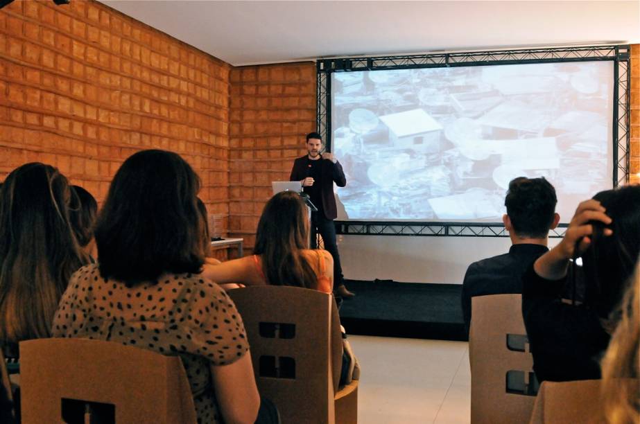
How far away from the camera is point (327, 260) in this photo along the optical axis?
7.93 ft

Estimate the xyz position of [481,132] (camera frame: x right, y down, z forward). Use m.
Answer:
(1.81, -0.89, 6.95)

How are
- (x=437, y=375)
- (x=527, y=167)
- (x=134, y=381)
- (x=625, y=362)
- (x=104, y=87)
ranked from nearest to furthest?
(x=625, y=362)
(x=134, y=381)
(x=437, y=375)
(x=104, y=87)
(x=527, y=167)

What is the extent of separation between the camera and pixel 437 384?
12.4 feet

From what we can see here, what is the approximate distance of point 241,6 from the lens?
5461 mm

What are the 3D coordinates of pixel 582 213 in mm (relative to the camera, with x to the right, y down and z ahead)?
(419, 2, 991)

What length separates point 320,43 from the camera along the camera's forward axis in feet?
22.2

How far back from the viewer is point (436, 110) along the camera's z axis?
707cm

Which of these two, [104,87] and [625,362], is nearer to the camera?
[625,362]

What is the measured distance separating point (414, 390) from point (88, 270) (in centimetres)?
264

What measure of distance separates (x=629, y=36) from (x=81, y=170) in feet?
18.1

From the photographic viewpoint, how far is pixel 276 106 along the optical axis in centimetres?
762

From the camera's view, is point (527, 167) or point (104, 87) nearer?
point (104, 87)

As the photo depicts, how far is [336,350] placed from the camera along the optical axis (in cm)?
199

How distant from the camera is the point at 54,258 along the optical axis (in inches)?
68.3

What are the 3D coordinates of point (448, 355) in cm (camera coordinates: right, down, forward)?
(94, 104, 451)

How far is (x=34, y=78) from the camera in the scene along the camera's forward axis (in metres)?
4.75

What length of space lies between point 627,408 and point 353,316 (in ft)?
15.2

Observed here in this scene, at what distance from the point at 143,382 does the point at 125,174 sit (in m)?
0.46

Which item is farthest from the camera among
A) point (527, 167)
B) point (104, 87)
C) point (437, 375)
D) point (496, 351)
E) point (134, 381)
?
point (527, 167)

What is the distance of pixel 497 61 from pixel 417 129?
1156mm

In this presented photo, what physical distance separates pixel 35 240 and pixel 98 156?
398 centimetres

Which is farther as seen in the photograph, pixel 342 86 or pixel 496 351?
pixel 342 86
